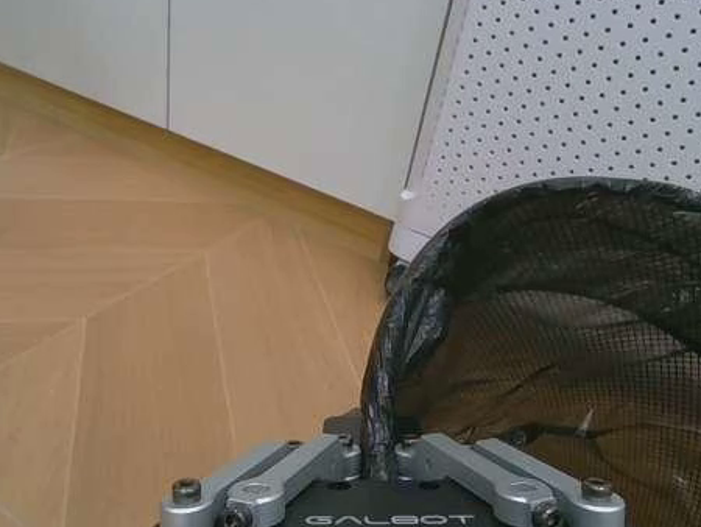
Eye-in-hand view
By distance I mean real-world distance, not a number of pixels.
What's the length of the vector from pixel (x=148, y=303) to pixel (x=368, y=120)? approx 0.349 m
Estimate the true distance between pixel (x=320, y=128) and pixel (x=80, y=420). About 0.467 m, straight-line.
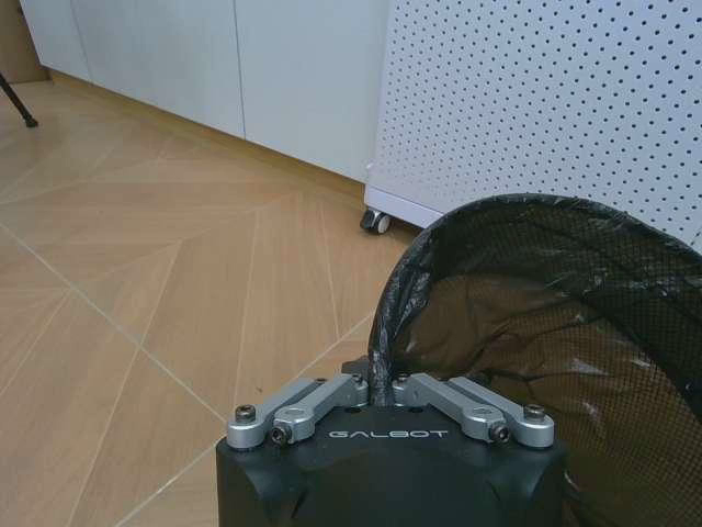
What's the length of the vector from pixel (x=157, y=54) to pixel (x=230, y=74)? approx 0.321 m
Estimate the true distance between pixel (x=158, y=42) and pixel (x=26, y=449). About 1.087 m, straight-line.
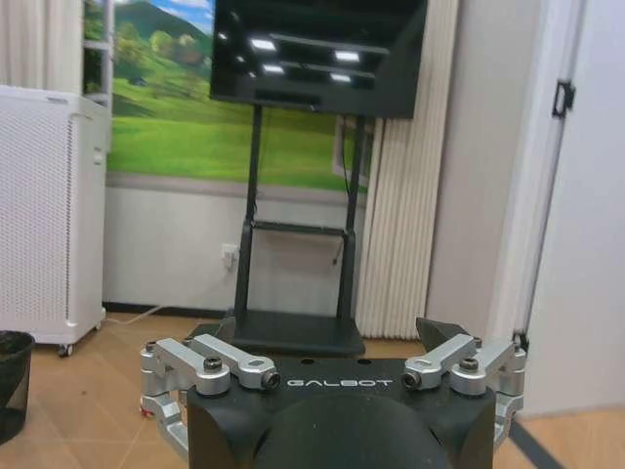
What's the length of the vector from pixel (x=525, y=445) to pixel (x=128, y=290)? approx 1.953 m
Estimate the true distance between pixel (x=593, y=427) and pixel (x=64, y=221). About 2.196 m, straight-line.
